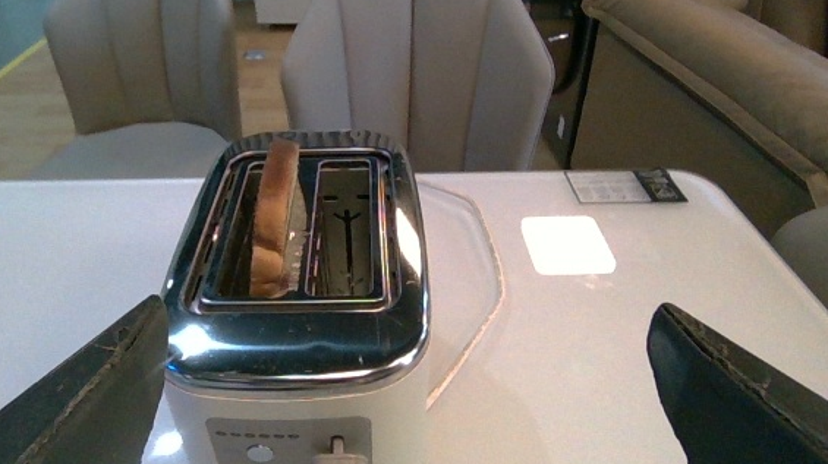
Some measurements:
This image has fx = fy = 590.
Prompt: the move, not forward, that aims the claw at the toaster (inches)?
Response: 1.5 in left; 5.9 in down.

Prompt: After a 5 in push forward along its pointing axis, is the end effector still shy of the bread? Reply YES or NO.
Response: YES.

Prompt: How far apart sideways are the gripper tips and the bread, and in what direction (inches)?
Response: 2.3 in left.

Prompt: How deep is the toaster relative to the fingertips, in the gripper's pointing direction (inches)?
Response: Around 4.5 in.

